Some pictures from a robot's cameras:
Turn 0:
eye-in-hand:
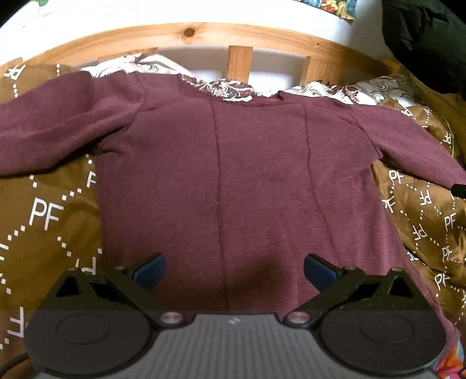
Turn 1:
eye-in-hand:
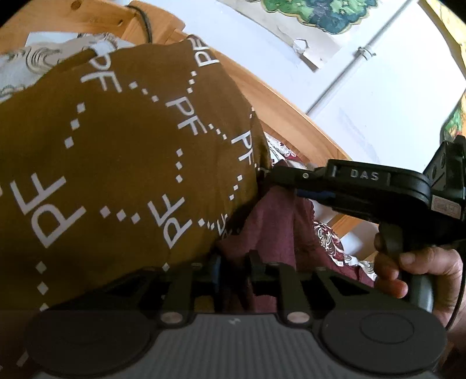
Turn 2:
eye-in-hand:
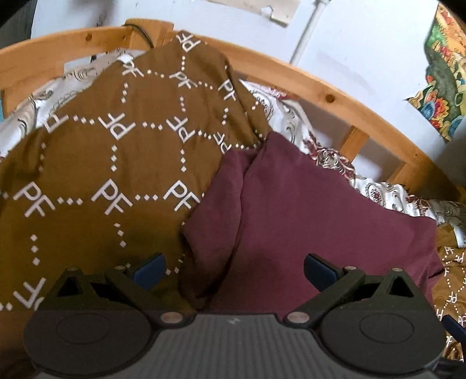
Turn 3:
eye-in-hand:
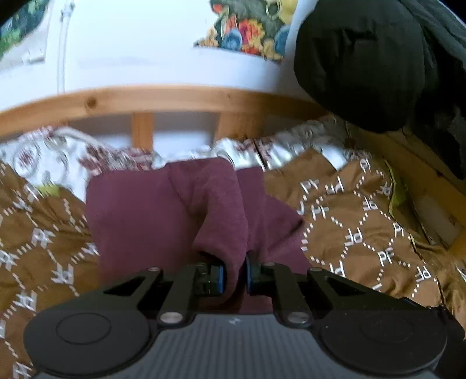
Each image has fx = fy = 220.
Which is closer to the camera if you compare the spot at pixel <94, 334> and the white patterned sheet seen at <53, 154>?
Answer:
spot at pixel <94, 334>
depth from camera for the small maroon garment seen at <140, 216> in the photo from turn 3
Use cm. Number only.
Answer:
22.6
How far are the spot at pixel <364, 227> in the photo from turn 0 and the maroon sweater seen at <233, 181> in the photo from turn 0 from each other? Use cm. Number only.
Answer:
16.6
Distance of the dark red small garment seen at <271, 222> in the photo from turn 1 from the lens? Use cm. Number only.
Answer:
18.0
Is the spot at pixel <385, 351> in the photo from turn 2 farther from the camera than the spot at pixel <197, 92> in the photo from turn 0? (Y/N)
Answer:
N
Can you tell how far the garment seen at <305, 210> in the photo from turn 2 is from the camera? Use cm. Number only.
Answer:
27.2
